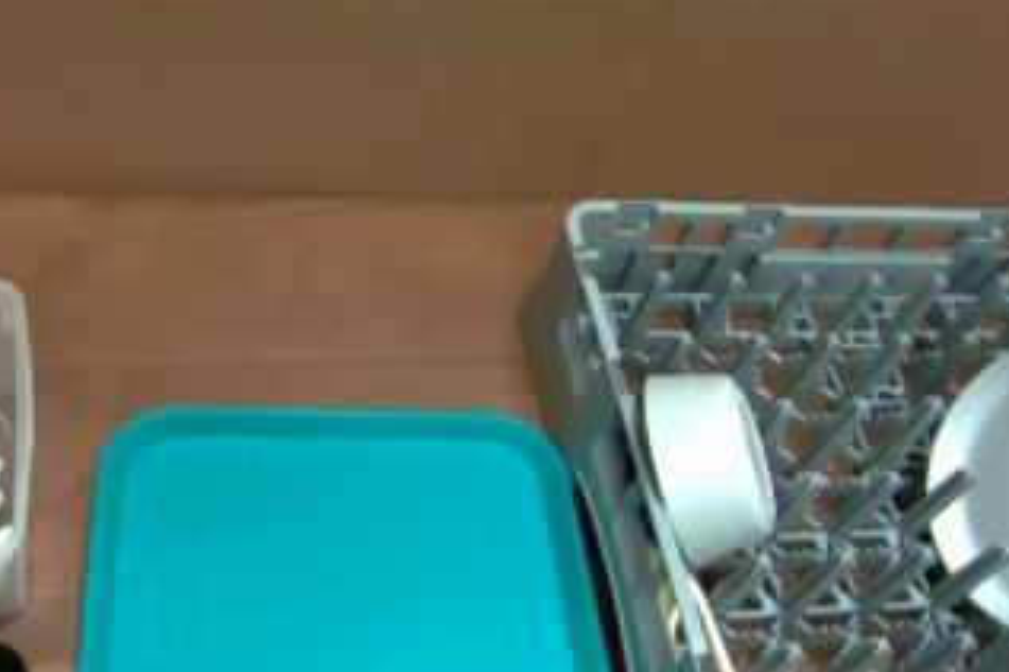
Operator: The white cup near [705, 444]: how wide? Reply in plain English.
Robot: Around 62 millimetres, I'd say.
Operator: Along whichever side is longest, how long is the white cup near [705, 444]? Reply in plain English.
Robot: Roughly 104 millimetres at its longest.
